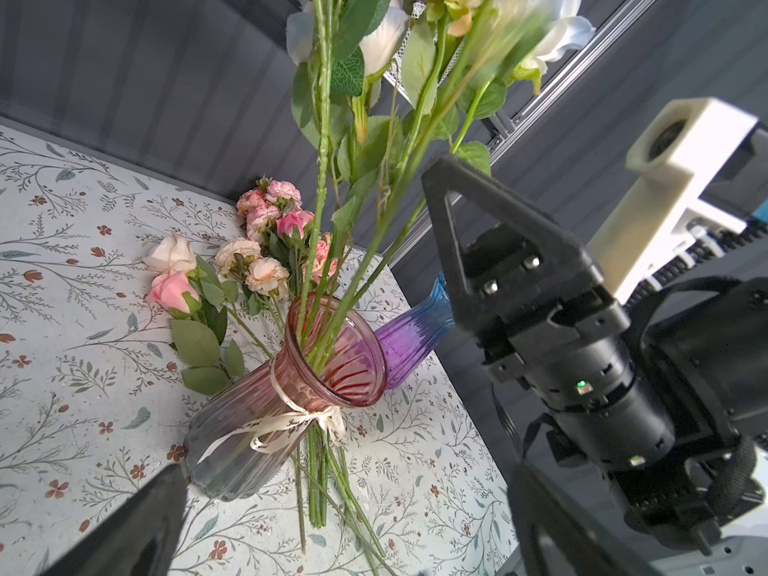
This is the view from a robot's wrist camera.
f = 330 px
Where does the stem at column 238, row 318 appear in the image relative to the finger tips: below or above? In the image, the stem at column 238, row 318 is above the finger tips.
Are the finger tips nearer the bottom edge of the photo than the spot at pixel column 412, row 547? Nope.
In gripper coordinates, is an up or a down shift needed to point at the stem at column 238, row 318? Shift down.
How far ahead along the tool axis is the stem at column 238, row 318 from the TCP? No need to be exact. Around 37 cm to go.
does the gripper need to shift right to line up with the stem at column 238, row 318 Nope
